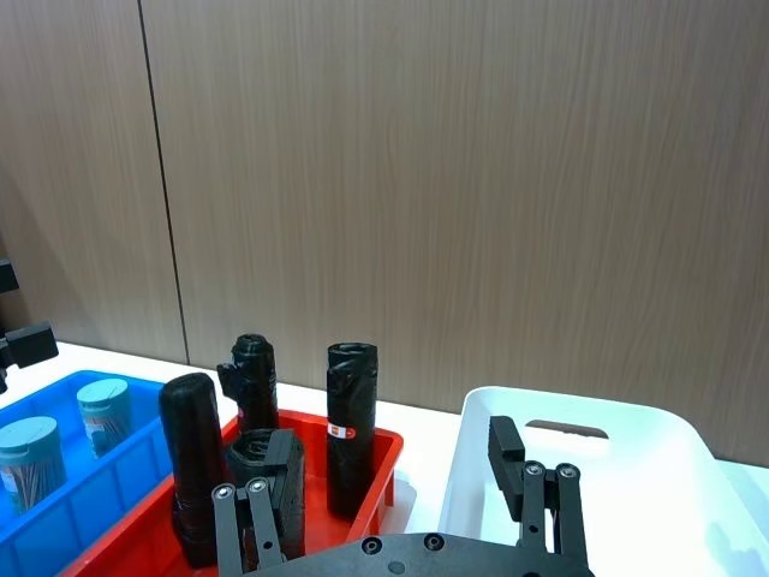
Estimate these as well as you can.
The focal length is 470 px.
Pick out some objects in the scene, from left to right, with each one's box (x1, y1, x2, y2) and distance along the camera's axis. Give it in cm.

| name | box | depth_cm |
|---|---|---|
| teal cylindrical container | [0, 416, 66, 513] | 42.6 |
| blue plastic bin | [0, 371, 172, 577] | 36.9 |
| red plastic bin | [61, 411, 404, 577] | 36.3 |
| teal cylindrical container | [77, 379, 131, 458] | 49.3 |
| black plastic bag roll | [159, 373, 225, 567] | 35.1 |
| black plastic bag roll | [217, 334, 279, 433] | 44.1 |
| black plastic bag roll | [327, 344, 377, 518] | 41.2 |
| white plastic bin | [440, 387, 769, 577] | 42.5 |

